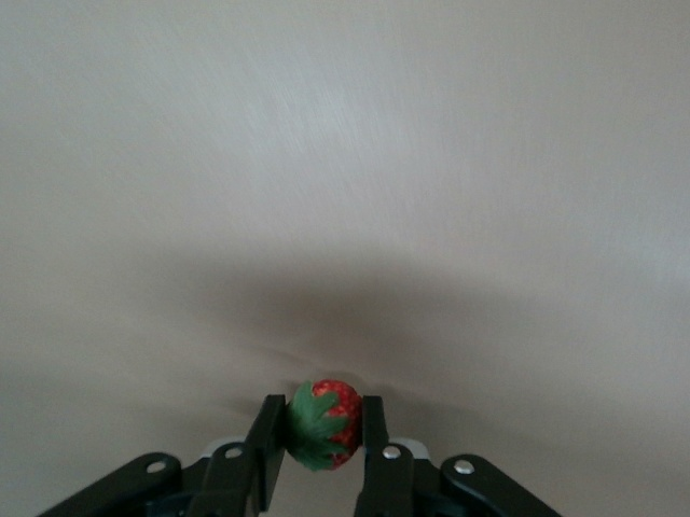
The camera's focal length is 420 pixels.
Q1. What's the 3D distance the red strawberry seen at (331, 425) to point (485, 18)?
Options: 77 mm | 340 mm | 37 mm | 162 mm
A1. 162 mm

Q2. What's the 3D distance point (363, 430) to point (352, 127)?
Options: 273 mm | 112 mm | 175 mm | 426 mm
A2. 112 mm

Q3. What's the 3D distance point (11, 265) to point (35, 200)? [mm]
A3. 29 mm

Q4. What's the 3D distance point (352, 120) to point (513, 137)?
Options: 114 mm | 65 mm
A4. 65 mm

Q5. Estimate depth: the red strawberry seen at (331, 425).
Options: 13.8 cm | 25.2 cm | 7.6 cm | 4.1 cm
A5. 13.8 cm

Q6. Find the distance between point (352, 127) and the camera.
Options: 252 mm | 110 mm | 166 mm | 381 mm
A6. 166 mm

